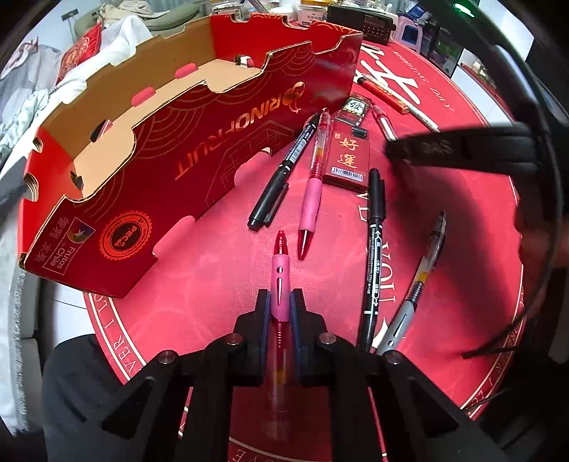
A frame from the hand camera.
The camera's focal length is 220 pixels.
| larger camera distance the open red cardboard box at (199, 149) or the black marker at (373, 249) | black marker |
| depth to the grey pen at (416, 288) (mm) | 121 |
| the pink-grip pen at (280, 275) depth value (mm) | 123 |
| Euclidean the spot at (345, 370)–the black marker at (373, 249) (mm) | 89 |
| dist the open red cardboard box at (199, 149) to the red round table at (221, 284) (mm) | 81 |
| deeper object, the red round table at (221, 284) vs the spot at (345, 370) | red round table at (221, 284) |
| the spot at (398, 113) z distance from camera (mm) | 197 |
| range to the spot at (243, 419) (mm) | 101 |
